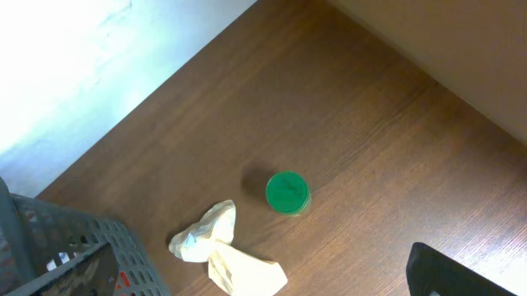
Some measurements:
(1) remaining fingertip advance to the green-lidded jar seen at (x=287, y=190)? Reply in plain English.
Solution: Roughly 302 millimetres ahead of the tips.
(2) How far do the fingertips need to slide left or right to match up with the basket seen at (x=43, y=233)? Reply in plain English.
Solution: Probably 268 millimetres to the left.
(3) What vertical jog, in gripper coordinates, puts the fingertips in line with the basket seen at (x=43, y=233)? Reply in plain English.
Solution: The gripper's vertical error to the basket seen at (x=43, y=233), expressed in its own frame, is 154 millimetres down.
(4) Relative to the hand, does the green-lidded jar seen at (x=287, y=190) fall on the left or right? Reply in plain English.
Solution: Easy: right.
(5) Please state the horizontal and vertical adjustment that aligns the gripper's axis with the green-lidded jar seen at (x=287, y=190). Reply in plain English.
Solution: Move 33 millimetres to the right and 161 millimetres down.
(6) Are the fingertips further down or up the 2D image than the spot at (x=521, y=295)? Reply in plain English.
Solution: The fingertips are further up in the 2D image.
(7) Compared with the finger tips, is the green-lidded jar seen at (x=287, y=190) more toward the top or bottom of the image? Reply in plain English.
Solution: The green-lidded jar seen at (x=287, y=190) is closer to the top edge than the finger tips.
